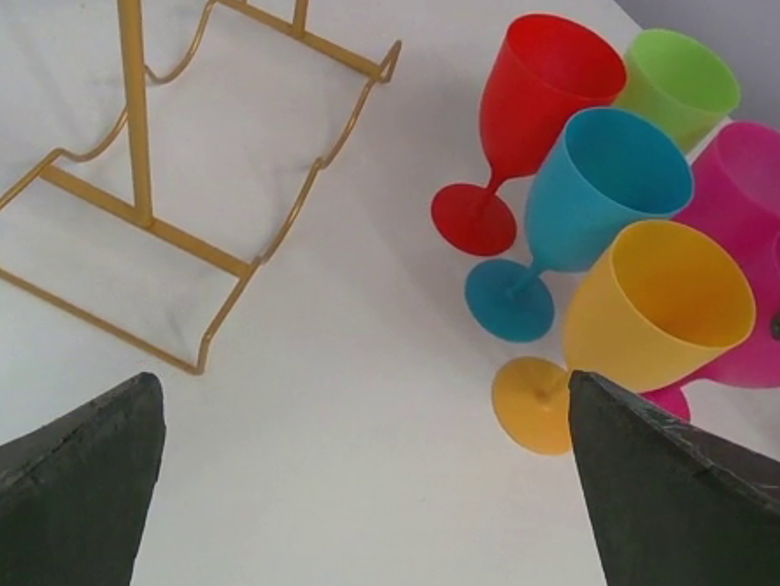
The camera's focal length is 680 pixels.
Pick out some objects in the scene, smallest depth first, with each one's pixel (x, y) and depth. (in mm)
yellow plastic goblet: [665, 300]; 404 mm
blue plastic goblet: [609, 169]; 440 mm
red plastic goblet: [547, 69]; 469 mm

